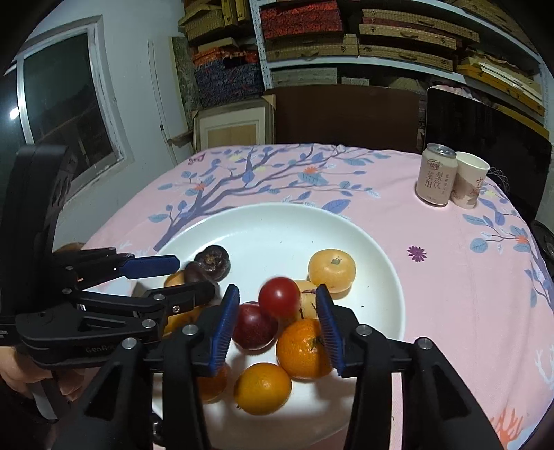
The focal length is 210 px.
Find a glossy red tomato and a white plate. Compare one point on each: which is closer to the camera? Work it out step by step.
Glossy red tomato: pixel (279, 294), depth ≈ 13.6 cm
White plate: pixel (268, 241), depth ≈ 25.5 cm
Compare the depths: 13.6 < 25.5
Closer: glossy red tomato
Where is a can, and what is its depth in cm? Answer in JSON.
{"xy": [439, 164], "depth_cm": 23.8}
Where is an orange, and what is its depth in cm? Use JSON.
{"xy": [301, 352], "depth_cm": 12.1}
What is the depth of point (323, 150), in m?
0.463
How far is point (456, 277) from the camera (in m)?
0.179
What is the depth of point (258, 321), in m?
0.143
